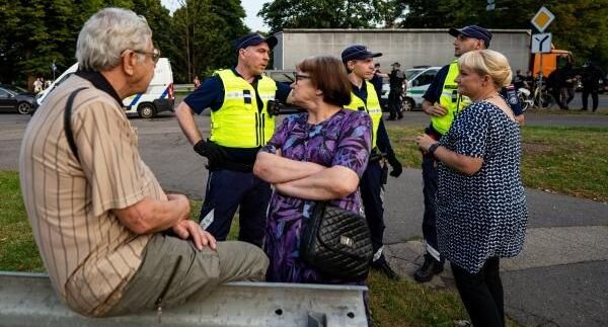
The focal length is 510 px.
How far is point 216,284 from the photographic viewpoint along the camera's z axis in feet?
6.78

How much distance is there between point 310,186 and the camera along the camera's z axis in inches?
95.3

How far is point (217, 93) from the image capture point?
3.88m

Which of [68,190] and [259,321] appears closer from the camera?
[68,190]

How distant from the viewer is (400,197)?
278 inches

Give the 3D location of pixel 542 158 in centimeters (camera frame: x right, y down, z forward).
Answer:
(417, -9, 897)

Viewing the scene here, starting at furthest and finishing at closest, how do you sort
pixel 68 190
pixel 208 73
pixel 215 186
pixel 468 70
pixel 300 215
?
pixel 208 73 > pixel 215 186 > pixel 468 70 > pixel 300 215 > pixel 68 190

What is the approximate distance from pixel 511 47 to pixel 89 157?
30934mm

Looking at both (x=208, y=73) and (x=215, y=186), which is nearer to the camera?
(x=215, y=186)

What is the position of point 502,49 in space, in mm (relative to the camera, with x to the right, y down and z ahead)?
(11350, -6560, 29406)

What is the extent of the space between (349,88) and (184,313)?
4.46 feet

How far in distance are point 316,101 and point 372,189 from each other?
1837 millimetres

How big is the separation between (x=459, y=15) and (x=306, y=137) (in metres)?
46.2

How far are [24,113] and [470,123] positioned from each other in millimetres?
25187

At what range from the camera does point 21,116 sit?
2225 cm

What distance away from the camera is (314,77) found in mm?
2627

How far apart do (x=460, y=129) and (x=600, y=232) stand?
3.80 m

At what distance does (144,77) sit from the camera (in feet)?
6.60

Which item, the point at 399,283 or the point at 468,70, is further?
the point at 399,283

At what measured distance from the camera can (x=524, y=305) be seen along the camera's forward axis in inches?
150

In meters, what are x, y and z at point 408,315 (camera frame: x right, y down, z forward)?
(0.74, 1.07, 3.62)

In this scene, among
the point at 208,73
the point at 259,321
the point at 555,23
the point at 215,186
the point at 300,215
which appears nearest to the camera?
the point at 259,321

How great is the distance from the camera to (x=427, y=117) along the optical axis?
60.7 feet
